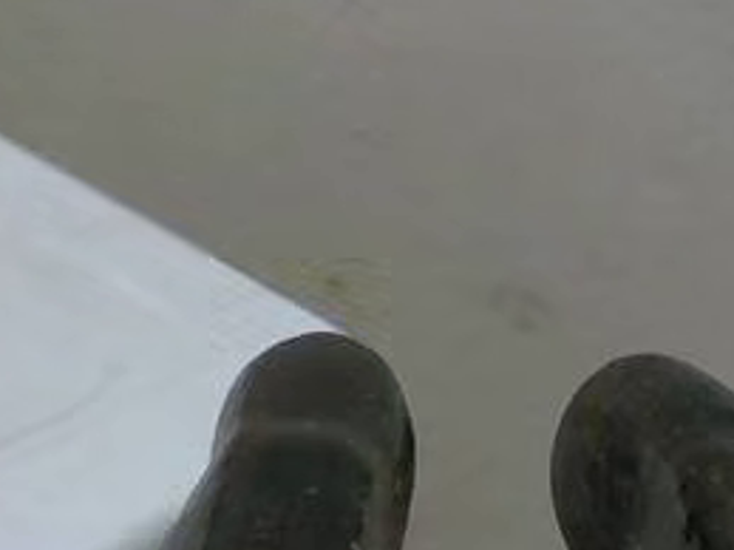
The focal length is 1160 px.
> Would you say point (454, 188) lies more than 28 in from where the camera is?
No
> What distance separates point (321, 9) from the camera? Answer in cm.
39.8 cm
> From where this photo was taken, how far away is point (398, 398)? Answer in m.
0.094 m
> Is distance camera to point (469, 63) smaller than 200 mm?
No
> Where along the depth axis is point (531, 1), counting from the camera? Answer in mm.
353 mm
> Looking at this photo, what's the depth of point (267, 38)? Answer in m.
0.414 m
